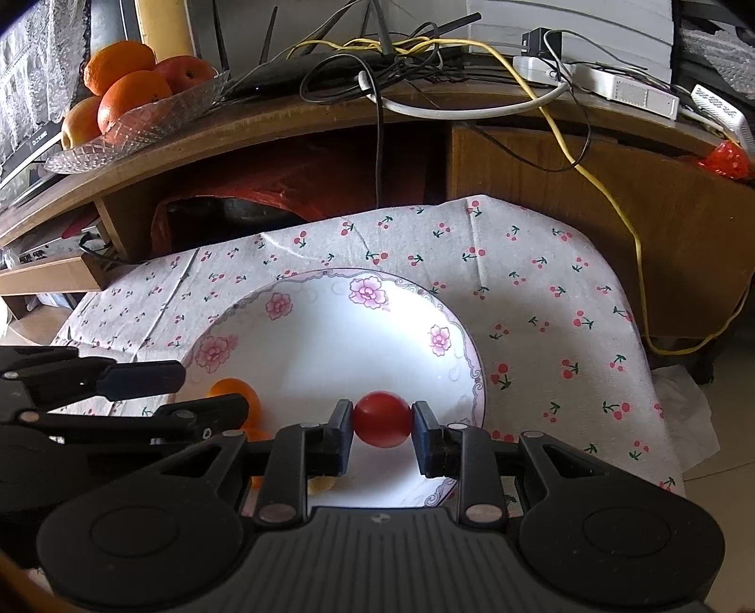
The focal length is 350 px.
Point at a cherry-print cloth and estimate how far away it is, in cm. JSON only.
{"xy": [542, 293], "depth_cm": 23.8}
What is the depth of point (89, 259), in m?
0.31
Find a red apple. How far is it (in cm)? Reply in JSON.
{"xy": [187, 70], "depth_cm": 26.4}
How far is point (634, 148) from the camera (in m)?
0.23
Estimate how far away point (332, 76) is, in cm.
29.4
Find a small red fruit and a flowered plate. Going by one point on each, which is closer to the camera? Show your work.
Small red fruit: pixel (381, 419), depth ~ 13.2 cm
Flowered plate: pixel (452, 325), depth ~ 19.3 cm
Comparison: 13.2 < 19.3
Closer: small red fruit
